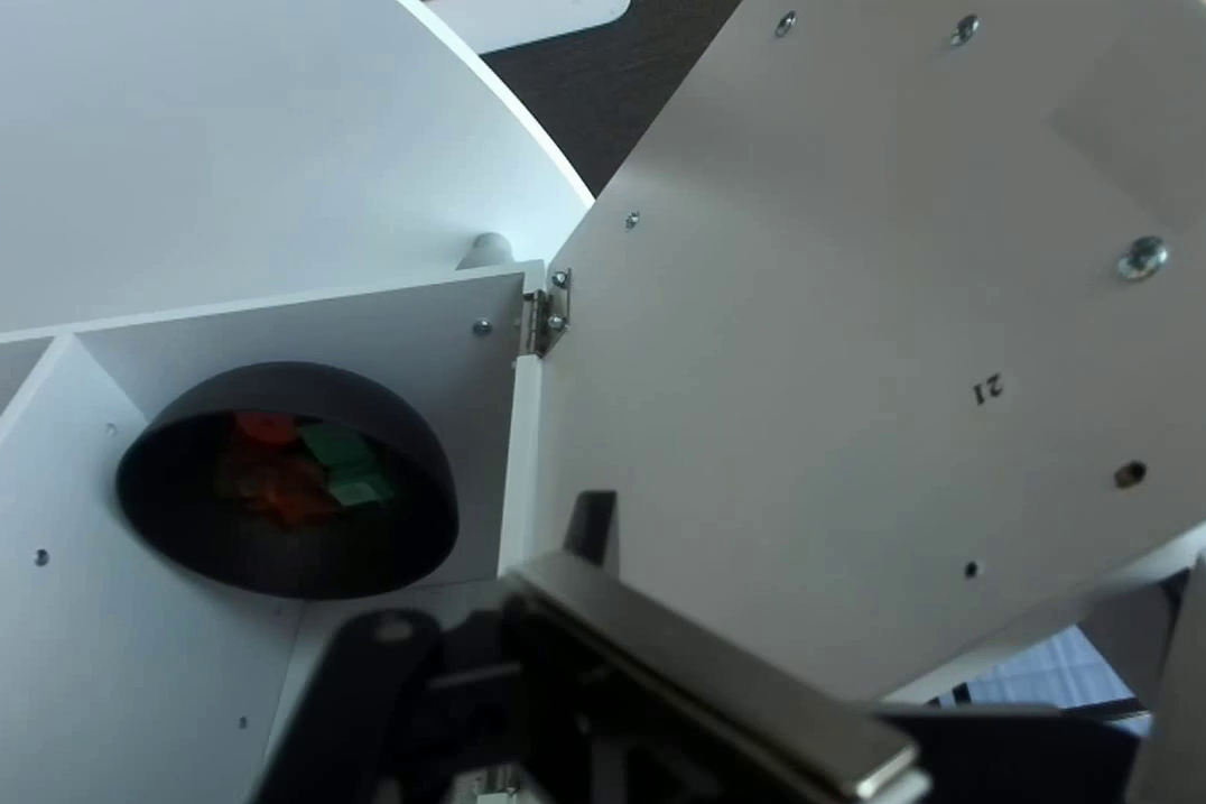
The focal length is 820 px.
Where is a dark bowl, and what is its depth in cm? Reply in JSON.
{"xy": [290, 538], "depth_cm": 49.8}
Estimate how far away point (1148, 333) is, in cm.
14.2
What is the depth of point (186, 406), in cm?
40.7
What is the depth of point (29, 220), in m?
0.467
